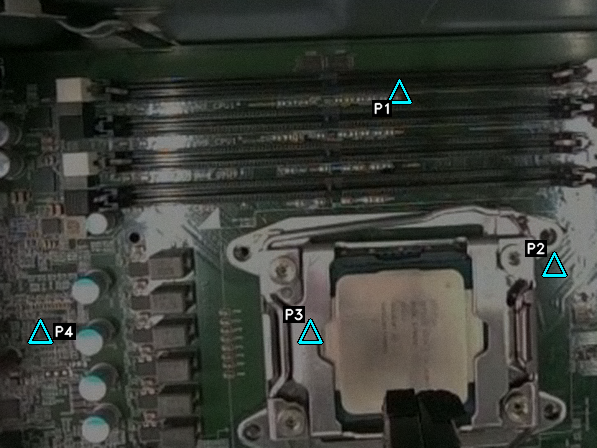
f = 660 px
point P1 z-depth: 19.2 centimetres
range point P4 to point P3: 8.1 centimetres
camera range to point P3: 19.8 centimetres
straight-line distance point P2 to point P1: 7.3 centimetres
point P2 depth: 19.8 centimetres
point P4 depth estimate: 20.9 centimetres
